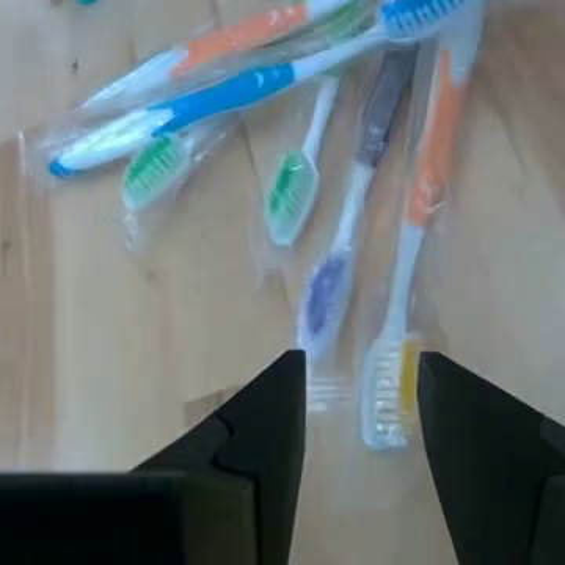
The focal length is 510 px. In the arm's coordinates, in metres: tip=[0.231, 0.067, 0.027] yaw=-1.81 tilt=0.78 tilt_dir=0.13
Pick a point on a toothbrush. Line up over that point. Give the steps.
Toothbrush: at (330, 284)
Where the gripper would land: (400, 397)
Offset right in the picture ≈ -0.017 m
Offset up in the picture ≈ 0.032 m
Picture right, in the arm's axes = (cos(yaw), sin(yaw)) = (cos(-1.81), sin(-1.81)) = (-0.237, -0.972)
Picture up, in the arm's axes = (-sin(yaw), cos(yaw)) = (0.972, -0.237)
Move = offset right × picture right + offset up × picture up = -0.017 × (-0.237, -0.972) + 0.032 × (0.972, -0.237) = (0.035, 0.009) m
Target = tip + move = (0.231, 0.067) + (0.035, 0.009) = (0.266, 0.076) m
Length of the move = √(0.035² + 0.009²) = 0.036 m
Already lined up (within 0.02 m)? 0.036 ≥ 0.02, so no
